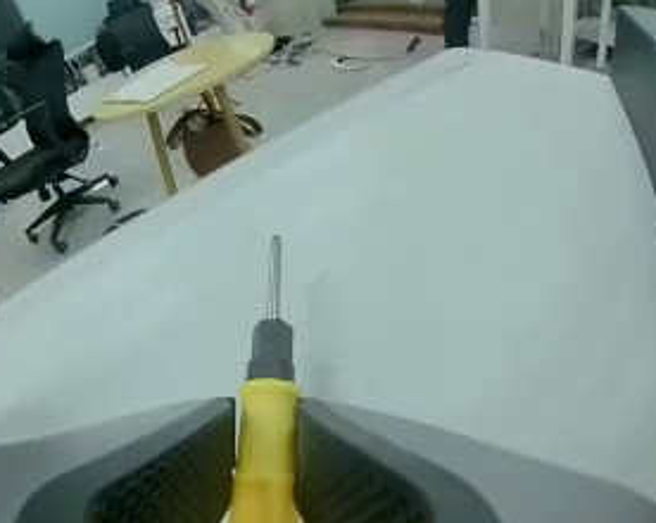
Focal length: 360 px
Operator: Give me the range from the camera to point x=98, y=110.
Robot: About 86.2cm.
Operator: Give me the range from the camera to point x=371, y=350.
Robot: About 15.8cm.
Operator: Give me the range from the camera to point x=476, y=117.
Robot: About 27.2cm.
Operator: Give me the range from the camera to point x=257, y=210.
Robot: About 24.1cm.
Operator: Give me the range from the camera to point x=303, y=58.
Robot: About 320.3cm.
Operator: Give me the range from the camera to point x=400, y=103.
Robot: About 30.8cm.
